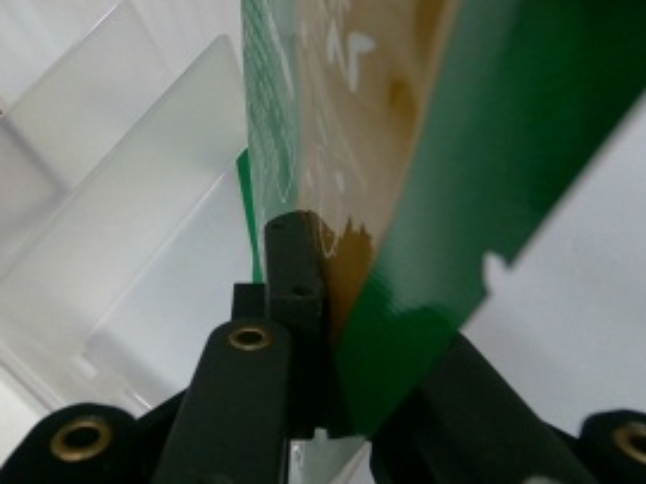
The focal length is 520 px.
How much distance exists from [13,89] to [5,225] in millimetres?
79

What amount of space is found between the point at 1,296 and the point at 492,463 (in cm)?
15.8

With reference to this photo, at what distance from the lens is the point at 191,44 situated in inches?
8.21

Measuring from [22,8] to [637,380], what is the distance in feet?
0.939

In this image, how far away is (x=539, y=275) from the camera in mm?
200

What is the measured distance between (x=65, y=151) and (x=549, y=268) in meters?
0.199

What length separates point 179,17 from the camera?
20.1cm

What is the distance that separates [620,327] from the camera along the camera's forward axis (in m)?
0.189

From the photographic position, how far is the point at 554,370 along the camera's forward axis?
18.4cm

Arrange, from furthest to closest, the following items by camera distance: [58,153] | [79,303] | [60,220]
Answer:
[58,153] → [79,303] → [60,220]

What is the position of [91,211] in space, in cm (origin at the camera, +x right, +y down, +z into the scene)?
(-8.0, -1.1, 17.1)

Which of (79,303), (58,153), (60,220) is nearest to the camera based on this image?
(60,220)

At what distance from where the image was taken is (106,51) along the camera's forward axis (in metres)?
0.203

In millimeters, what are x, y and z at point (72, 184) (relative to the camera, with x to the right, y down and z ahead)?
(-113, -26, 223)

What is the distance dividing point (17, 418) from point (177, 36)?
0.520 ft

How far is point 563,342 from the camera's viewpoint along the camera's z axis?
0.188 meters

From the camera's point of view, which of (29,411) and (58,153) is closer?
(29,411)

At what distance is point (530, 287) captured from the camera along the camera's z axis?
19.8 centimetres

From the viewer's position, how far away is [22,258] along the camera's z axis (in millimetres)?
157

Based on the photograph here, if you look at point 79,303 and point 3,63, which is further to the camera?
point 3,63

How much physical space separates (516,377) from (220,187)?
0.139 metres

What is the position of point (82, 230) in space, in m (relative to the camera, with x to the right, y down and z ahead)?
(-0.083, -0.004, 0.170)

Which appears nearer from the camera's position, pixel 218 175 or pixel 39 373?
pixel 39 373
